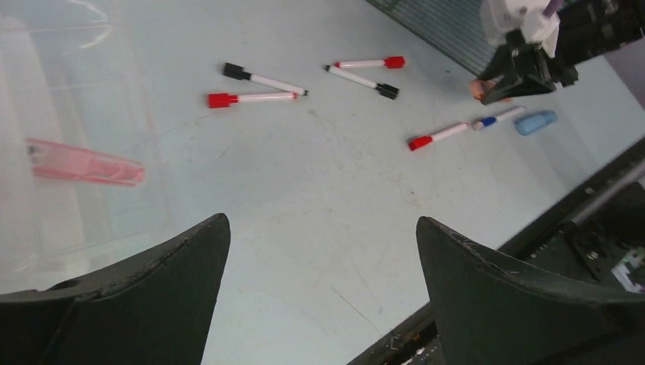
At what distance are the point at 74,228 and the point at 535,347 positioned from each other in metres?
0.369

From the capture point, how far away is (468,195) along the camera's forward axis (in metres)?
0.440

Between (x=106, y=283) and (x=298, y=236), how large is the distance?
291 millimetres

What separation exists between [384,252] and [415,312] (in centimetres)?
7.7

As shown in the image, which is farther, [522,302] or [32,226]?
[32,226]

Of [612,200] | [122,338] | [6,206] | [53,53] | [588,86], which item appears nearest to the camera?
[122,338]

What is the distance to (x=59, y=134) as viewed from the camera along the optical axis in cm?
26.8

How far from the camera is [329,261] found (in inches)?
14.27

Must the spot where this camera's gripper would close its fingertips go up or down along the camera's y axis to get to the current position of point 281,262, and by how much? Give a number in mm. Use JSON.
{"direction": "down", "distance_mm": 67}

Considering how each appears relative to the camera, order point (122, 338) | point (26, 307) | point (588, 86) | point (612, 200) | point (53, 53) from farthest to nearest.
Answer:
1. point (588, 86)
2. point (612, 200)
3. point (53, 53)
4. point (122, 338)
5. point (26, 307)

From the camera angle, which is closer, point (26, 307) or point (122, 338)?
point (26, 307)

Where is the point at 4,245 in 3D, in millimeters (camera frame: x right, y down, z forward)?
(-169, 33, 172)

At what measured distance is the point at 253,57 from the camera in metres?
0.413

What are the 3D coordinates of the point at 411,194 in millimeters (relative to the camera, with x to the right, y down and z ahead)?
(112, 13, 417)

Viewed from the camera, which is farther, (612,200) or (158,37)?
(612,200)

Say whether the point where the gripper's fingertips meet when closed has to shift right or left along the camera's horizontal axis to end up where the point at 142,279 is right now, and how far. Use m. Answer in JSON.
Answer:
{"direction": "left", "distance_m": 0.043}

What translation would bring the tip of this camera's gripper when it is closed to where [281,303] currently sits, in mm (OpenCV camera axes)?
(-43, 106, 187)

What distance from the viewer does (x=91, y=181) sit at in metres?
0.244

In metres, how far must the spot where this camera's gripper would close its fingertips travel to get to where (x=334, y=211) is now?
0.233

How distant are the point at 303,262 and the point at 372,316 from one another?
96 mm

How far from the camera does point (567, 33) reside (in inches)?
11.86

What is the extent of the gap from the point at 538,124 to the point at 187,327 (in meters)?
0.561

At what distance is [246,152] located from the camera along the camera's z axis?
37.3cm

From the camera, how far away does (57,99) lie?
33.4 centimetres

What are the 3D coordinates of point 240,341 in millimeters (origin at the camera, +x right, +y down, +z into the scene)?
(-81, 154, 316)

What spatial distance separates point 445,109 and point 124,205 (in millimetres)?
424

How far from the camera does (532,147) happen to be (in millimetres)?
499
